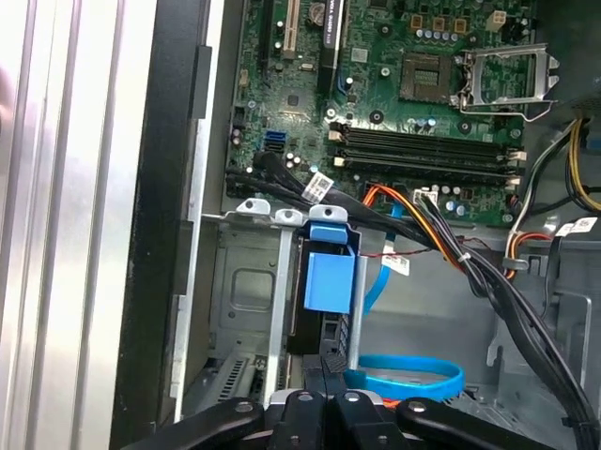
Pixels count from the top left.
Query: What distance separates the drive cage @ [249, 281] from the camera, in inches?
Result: 12.8
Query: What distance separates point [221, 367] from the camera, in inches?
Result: 12.1
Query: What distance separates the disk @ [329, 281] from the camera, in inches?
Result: 6.7
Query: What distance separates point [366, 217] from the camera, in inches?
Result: 9.8
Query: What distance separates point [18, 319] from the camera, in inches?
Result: 12.9
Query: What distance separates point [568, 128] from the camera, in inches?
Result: 11.9
